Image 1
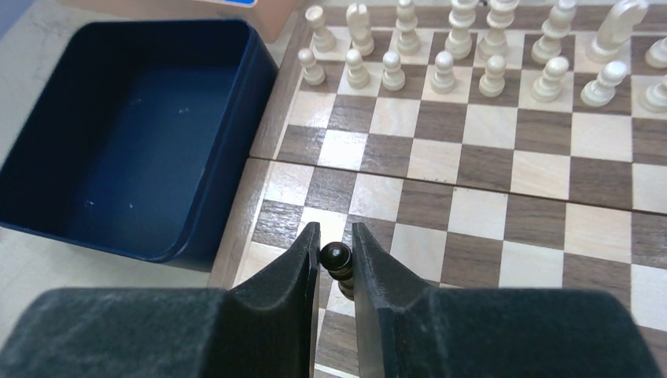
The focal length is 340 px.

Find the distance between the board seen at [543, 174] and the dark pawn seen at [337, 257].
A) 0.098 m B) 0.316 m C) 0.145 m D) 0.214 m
C
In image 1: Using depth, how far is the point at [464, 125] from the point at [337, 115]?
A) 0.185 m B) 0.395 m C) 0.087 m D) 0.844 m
C
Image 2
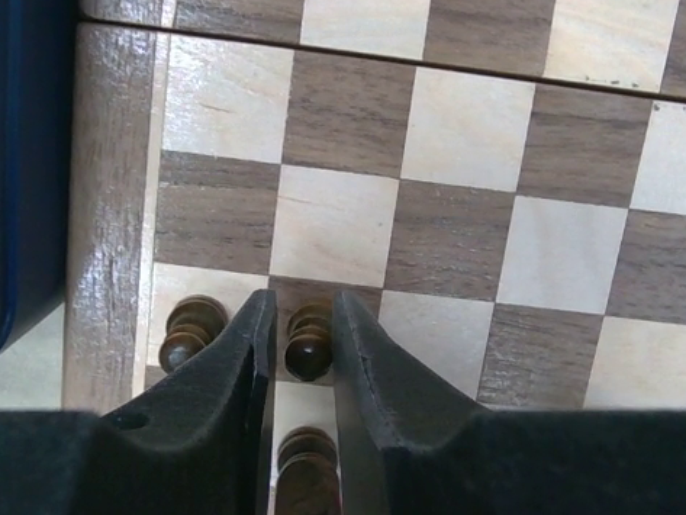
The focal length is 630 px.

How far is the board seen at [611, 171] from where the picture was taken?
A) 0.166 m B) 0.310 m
A
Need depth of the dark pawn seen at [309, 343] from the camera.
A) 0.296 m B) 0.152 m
B
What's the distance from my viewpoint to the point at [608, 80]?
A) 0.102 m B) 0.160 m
B
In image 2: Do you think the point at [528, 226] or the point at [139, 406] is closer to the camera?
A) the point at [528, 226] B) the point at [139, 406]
B
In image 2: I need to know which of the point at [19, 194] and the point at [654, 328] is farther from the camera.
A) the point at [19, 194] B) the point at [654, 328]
B
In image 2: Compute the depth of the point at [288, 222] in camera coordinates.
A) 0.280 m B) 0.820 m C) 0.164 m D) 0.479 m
C
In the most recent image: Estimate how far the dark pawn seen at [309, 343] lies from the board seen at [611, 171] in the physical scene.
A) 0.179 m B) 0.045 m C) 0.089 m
C
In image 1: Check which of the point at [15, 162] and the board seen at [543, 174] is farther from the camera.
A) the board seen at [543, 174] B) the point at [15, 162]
B
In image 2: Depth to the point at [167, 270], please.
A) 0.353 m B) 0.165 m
B
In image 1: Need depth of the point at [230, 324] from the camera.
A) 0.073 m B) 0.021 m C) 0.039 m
C
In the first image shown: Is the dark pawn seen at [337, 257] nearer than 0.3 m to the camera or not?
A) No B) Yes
B
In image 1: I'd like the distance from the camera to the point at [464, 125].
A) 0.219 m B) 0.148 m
A
